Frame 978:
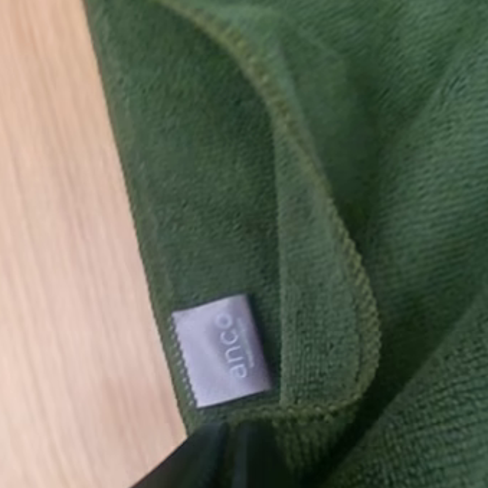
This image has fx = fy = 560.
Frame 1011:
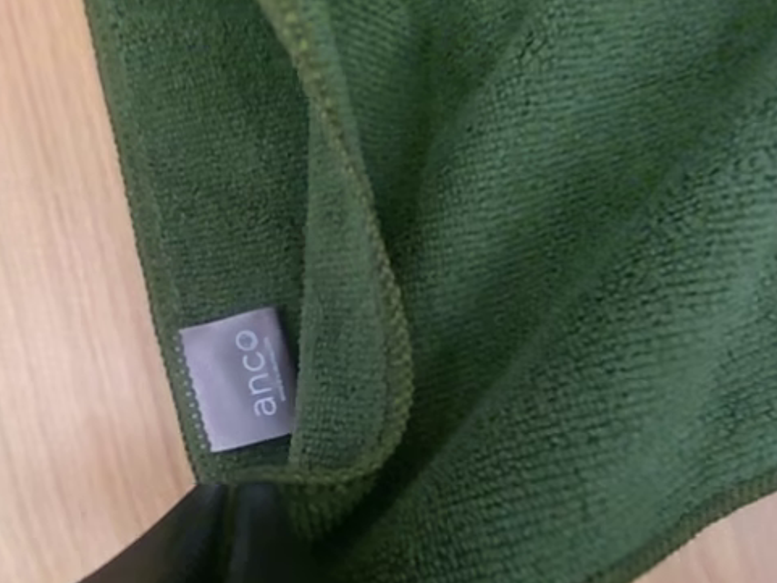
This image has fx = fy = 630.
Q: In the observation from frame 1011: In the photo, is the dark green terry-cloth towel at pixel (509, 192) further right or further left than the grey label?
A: Right.
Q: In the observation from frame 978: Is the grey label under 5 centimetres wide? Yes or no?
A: Yes.
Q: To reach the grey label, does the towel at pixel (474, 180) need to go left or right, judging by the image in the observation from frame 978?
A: Left.
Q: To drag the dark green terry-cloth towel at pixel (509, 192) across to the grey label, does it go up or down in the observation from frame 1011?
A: Down.
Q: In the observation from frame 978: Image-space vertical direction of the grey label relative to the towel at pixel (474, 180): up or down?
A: Down.
